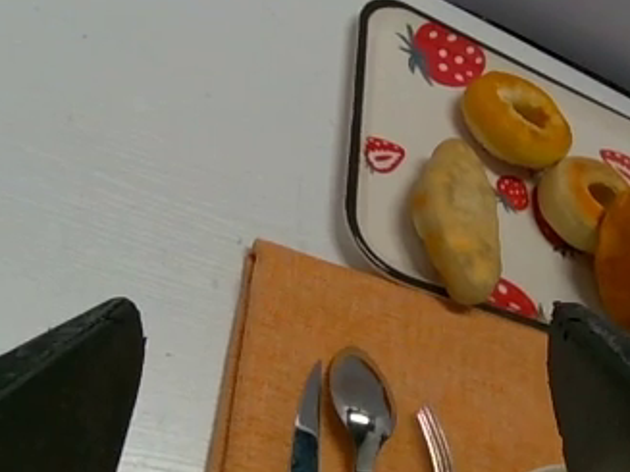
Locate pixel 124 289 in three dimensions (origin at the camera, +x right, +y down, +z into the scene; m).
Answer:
(-0.099, 0.028, 0.405)

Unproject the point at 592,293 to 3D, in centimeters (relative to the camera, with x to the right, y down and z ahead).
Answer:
(21.7, 4.5, 57.8)

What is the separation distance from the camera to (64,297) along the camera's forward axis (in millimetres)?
388

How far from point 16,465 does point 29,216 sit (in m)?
0.322

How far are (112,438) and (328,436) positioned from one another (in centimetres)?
28.5

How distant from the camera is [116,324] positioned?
13.9 cm

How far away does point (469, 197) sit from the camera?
50.2 centimetres

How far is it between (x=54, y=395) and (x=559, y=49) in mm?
722

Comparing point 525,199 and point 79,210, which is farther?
point 525,199

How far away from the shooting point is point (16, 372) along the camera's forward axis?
0.346 ft

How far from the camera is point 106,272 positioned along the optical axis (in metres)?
0.405

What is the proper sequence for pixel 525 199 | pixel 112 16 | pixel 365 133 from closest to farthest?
pixel 112 16
pixel 365 133
pixel 525 199

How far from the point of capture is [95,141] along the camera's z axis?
17.38 inches

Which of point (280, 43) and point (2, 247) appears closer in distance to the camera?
point (2, 247)

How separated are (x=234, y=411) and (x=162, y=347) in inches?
1.97

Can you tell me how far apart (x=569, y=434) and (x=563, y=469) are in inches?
14.40

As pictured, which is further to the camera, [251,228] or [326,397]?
[251,228]

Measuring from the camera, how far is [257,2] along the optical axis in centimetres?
56.1

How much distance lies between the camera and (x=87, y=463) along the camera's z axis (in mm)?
124

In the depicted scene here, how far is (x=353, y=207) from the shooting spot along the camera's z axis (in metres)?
0.490

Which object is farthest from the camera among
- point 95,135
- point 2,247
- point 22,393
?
point 95,135

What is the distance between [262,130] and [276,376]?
17.5 centimetres

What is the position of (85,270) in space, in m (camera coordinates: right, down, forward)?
(-0.118, 0.018, 0.401)
